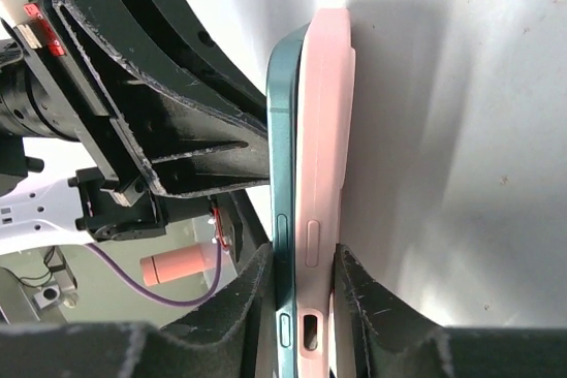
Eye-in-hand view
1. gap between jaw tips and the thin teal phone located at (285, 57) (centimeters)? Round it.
Approx. 7 centimetres
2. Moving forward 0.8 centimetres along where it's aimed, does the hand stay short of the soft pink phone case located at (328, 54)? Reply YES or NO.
YES
